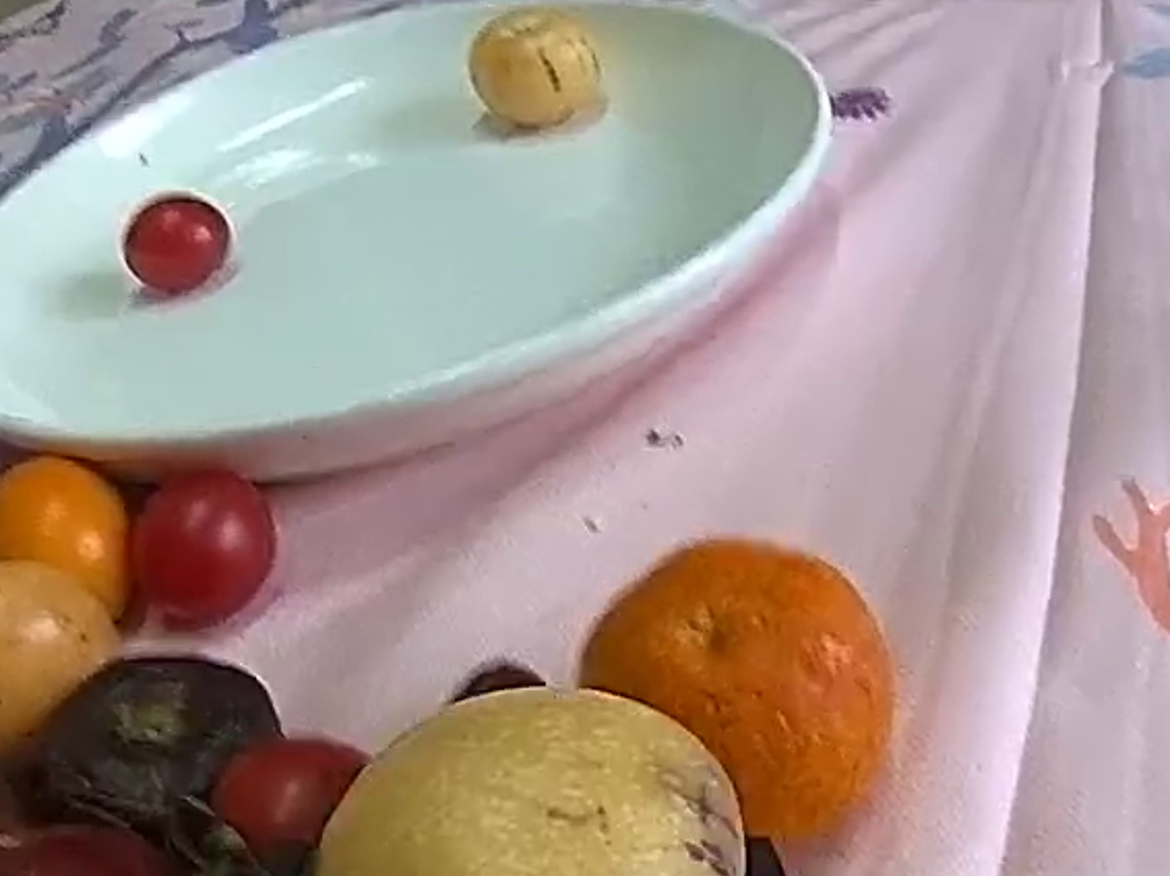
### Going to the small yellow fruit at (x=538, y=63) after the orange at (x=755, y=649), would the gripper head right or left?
Left.

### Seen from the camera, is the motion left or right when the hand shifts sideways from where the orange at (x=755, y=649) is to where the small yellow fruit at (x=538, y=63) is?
Left.

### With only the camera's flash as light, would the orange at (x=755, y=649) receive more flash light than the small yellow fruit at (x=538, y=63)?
Yes.

